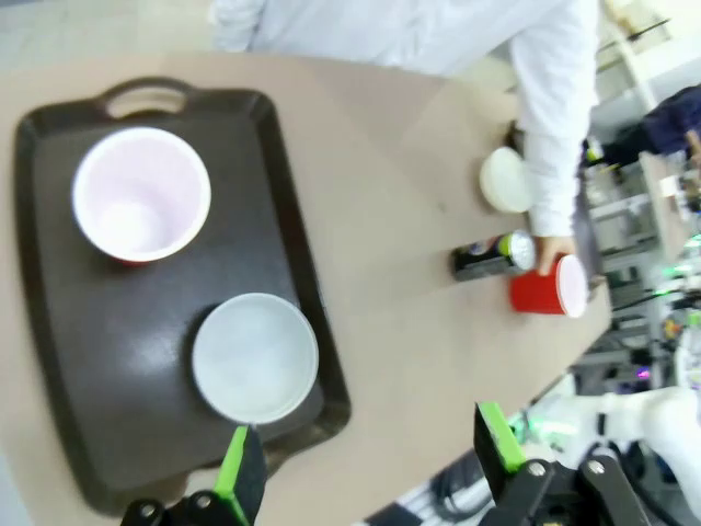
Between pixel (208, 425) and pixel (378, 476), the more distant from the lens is pixel (378, 476).
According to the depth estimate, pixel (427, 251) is 56.0 cm from the camera.
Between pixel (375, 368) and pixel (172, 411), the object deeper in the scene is pixel (375, 368).
